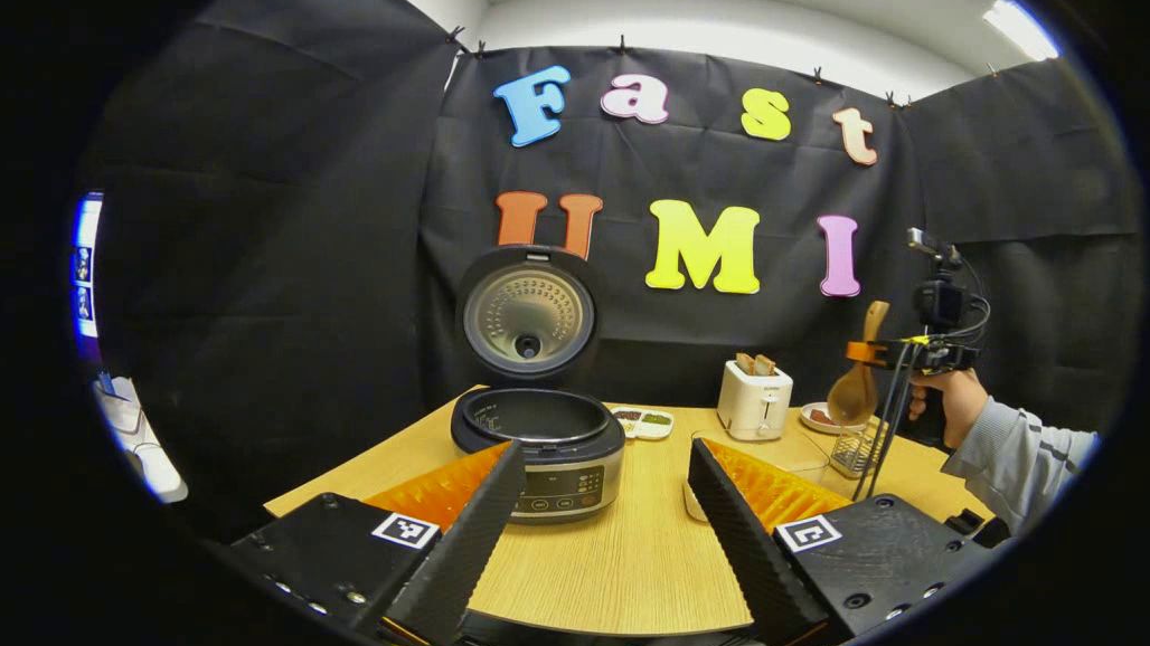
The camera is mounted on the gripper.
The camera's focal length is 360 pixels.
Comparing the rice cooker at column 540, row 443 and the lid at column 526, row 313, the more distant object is the lid.
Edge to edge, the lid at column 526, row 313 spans 212 millimetres.
